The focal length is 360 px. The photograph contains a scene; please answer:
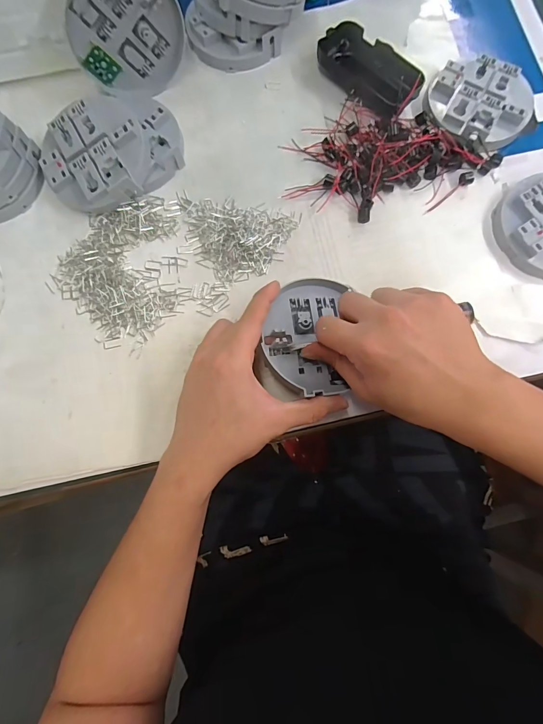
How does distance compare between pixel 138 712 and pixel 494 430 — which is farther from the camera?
pixel 138 712

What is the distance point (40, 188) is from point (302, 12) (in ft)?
1.080

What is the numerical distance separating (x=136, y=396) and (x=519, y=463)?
297 mm

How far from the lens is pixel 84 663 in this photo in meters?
0.282

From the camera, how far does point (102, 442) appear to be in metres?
0.318

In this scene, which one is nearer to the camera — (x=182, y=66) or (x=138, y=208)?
(x=138, y=208)

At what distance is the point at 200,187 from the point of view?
0.370 m

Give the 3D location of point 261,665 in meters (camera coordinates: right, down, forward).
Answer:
(-0.009, 0.266, 0.319)

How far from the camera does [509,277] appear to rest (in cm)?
34.9

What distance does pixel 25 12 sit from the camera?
0.329 metres

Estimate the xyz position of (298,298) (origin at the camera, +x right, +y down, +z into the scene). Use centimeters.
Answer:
(2.4, -5.7, 32.6)

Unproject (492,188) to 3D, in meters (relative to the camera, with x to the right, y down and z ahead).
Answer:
(0.220, -0.173, 0.363)

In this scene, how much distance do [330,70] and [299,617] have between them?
54.9 centimetres

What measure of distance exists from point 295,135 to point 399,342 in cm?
26.5

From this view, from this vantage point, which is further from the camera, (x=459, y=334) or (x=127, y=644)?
(x=127, y=644)

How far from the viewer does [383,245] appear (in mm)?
356

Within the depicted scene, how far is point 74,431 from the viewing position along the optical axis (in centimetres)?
31.8

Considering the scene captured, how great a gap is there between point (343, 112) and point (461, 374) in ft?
0.972

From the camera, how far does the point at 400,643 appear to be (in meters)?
0.332

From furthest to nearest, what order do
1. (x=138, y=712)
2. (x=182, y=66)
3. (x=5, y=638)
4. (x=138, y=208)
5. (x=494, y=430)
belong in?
1. (x=5, y=638)
2. (x=182, y=66)
3. (x=138, y=208)
4. (x=138, y=712)
5. (x=494, y=430)

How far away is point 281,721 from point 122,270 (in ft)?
1.367

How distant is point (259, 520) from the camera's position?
0.450m

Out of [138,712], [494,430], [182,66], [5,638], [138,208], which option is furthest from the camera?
[5,638]
